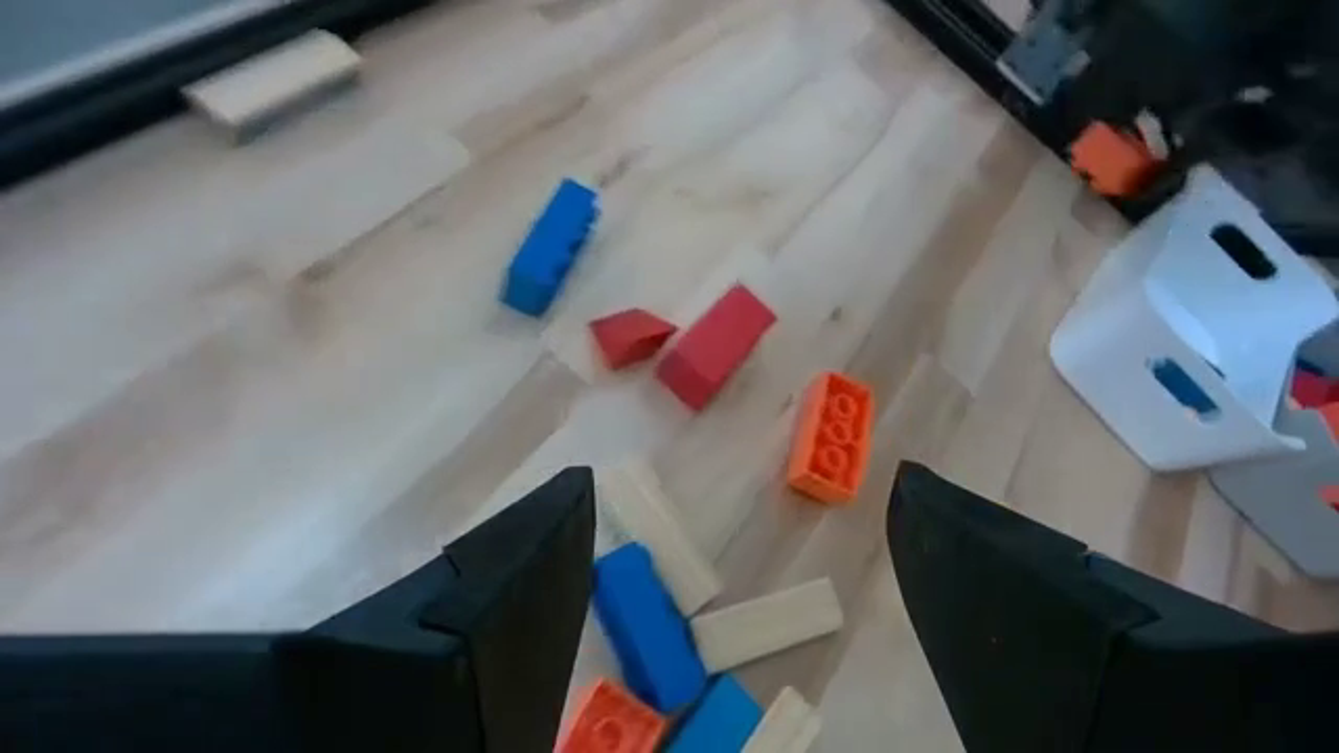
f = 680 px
How long would the red block at pixel (708,354) be if I held it up to a ruler? 6.6 cm
In this image, is the red block at pixel (708,354) narrower than 1 cm? No
Tell me the distance from the camera to the small orange block at pixel (829,446). 35.3 cm
How broad is the small orange block at pixel (829,446)? 4.1 cm
What is the distance between the camera and the red block at pixel (708,354)? 33.5 cm
